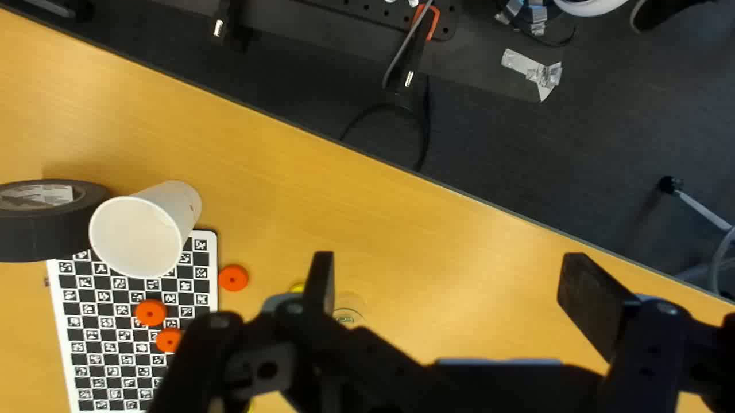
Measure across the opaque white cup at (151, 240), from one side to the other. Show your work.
Actual span ≈ 8.9 cm
Opposite edges: (136, 193), (163, 275)
Span in the image = √((163 - 136)² + (275 - 193)²) = 86 px
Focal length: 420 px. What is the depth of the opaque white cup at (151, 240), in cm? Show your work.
Depth = focal length × actual span / span in the image = 420 × 8.9 / 86 = 43.5 cm
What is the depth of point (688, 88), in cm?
147.8
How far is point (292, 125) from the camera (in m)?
0.490
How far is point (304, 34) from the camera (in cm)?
53.0
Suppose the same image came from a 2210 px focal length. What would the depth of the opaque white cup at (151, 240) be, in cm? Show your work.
Depth = focal length × actual span / span in the image = 2210 × 8.9 / 86 = 228.7 cm
